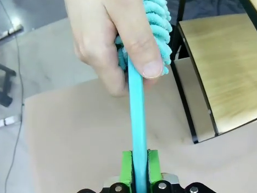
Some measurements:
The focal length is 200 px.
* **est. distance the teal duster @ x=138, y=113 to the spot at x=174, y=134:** 32 cm
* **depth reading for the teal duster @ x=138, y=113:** 13 cm
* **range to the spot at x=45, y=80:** 156 cm
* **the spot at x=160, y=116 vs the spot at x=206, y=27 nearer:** The spot at x=206, y=27
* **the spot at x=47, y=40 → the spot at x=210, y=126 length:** 168 cm
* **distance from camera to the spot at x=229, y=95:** 28 cm
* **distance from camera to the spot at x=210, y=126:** 42 cm
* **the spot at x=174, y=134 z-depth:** 43 cm
